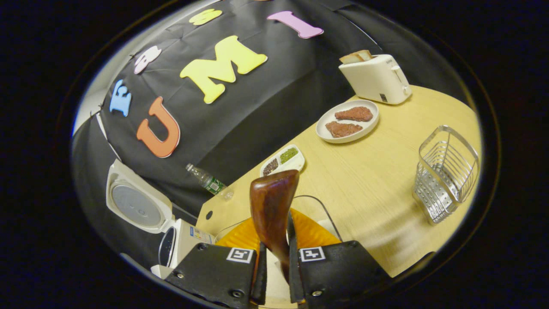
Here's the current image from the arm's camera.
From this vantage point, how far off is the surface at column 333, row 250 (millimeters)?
Along the camera's viewing axis, the surface at column 333, row 250 is 61 mm out.
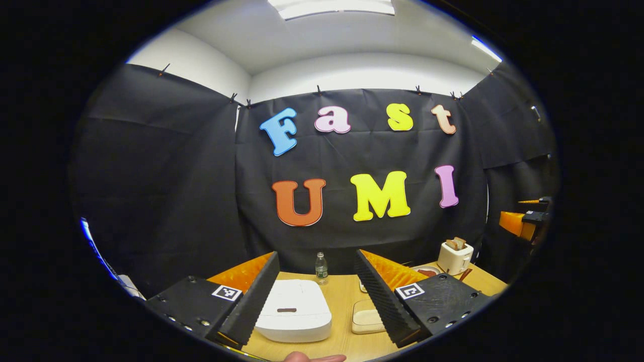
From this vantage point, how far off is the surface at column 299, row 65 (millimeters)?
Along the camera's viewing axis, the surface at column 299, row 65 is 1231 mm out.
